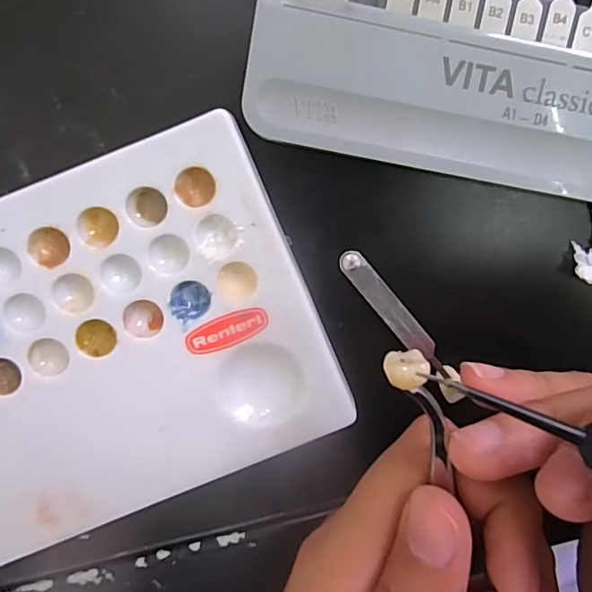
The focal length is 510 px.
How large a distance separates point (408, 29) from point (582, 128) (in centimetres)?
5.4

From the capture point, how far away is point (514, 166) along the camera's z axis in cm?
13.1

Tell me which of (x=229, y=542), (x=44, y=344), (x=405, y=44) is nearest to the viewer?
(x=405, y=44)

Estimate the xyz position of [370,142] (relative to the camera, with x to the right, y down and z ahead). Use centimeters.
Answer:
(2.0, -4.1, 13.1)

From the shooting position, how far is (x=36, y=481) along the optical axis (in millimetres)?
154

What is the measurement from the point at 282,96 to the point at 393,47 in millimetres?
31

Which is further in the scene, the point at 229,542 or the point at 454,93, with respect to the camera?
the point at 229,542

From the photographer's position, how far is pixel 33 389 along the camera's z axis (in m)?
0.15

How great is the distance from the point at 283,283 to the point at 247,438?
0.149 ft

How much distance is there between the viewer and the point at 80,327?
0.14 meters

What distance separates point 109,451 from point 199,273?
5.7 cm

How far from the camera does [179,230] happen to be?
0.14 metres

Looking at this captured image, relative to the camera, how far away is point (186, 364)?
0.14m

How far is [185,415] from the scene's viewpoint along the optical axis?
0.15 meters

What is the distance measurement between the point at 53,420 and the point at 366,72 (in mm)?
127

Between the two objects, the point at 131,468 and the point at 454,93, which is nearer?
the point at 454,93

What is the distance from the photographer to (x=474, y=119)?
0.13m

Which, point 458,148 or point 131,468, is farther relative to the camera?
point 131,468

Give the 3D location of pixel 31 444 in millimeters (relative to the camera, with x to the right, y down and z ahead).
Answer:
(-72, 40, 151)

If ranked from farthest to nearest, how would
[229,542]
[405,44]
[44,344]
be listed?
[229,542] → [44,344] → [405,44]

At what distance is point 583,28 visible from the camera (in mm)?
122

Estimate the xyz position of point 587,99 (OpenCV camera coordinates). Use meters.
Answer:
(0.077, -0.052, 0.124)
